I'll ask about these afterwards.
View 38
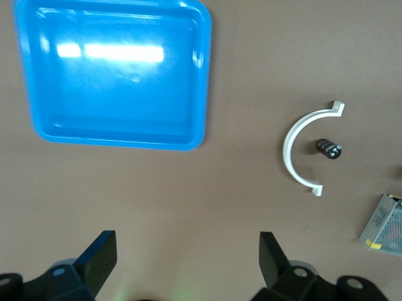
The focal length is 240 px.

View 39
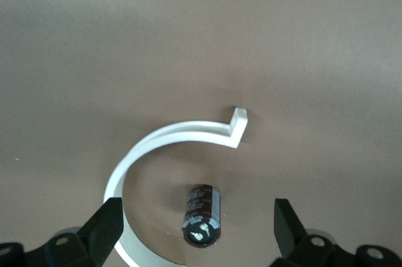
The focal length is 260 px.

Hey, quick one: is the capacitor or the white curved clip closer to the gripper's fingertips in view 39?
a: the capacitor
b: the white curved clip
a
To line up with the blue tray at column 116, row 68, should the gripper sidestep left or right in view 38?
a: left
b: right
a
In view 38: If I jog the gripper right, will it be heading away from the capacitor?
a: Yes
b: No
b
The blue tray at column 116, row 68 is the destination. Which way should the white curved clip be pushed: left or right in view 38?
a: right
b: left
b
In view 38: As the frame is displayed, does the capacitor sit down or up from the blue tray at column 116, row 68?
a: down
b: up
a
